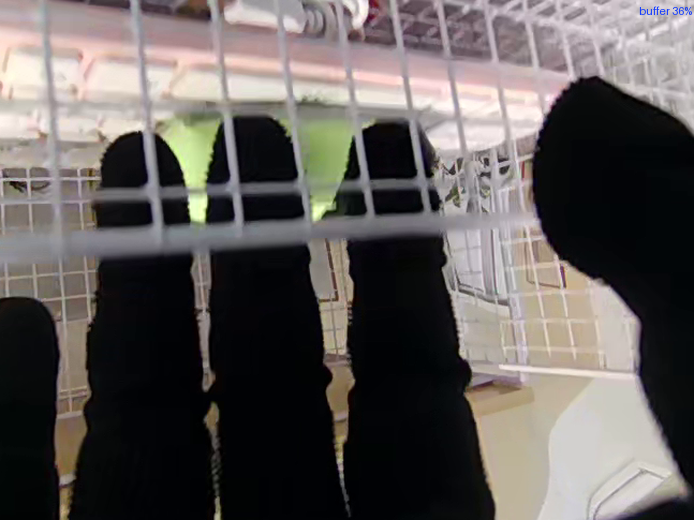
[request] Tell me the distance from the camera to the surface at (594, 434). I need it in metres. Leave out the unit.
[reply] 0.743
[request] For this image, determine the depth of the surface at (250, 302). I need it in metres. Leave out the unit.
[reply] 0.110
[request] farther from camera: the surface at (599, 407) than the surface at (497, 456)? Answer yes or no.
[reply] Yes
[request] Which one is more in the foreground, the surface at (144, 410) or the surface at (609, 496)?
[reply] surface at (144, 410)
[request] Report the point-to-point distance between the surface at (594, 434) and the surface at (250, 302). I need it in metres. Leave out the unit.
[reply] 0.734
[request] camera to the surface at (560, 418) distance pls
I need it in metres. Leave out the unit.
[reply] 0.710
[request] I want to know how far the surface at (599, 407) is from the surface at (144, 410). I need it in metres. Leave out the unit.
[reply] 0.752
